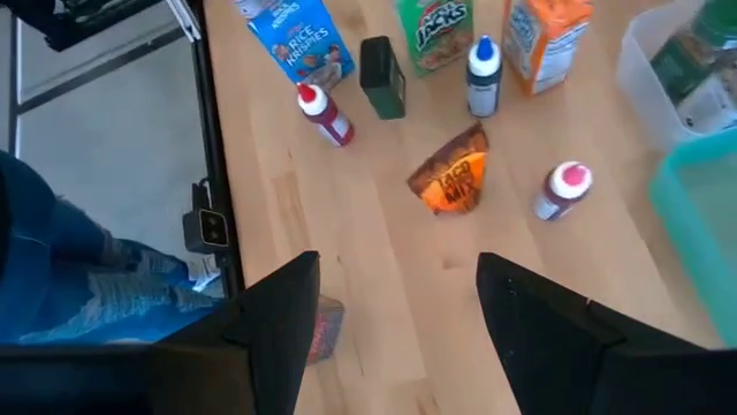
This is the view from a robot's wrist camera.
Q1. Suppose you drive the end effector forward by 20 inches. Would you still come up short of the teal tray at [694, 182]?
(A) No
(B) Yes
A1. (A) No

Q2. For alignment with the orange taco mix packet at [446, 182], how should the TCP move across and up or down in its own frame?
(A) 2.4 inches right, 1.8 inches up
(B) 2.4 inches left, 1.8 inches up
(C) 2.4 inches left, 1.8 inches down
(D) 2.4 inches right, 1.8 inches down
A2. (D) 2.4 inches right, 1.8 inches down

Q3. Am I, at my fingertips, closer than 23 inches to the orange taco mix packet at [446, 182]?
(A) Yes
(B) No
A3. (A) Yes

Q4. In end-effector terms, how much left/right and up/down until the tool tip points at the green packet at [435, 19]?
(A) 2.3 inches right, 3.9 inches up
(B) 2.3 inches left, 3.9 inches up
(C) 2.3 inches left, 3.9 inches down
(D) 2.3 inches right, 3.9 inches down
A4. (A) 2.3 inches right, 3.9 inches up

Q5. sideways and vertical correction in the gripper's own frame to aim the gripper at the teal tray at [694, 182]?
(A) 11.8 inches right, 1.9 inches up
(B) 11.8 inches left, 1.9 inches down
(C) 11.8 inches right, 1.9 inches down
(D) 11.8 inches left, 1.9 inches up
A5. (C) 11.8 inches right, 1.9 inches down

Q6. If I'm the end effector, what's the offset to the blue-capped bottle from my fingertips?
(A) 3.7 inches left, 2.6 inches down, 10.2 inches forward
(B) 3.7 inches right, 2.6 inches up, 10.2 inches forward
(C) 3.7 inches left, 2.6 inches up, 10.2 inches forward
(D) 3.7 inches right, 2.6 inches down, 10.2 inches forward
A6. (B) 3.7 inches right, 2.6 inches up, 10.2 inches forward

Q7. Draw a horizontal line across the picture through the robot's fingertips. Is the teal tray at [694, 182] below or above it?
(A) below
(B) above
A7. (B) above

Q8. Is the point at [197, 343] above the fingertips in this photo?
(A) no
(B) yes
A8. (A) no

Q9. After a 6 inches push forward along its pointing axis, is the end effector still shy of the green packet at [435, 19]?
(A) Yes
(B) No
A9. (A) Yes

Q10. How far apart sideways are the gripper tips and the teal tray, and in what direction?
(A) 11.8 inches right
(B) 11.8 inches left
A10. (A) 11.8 inches right

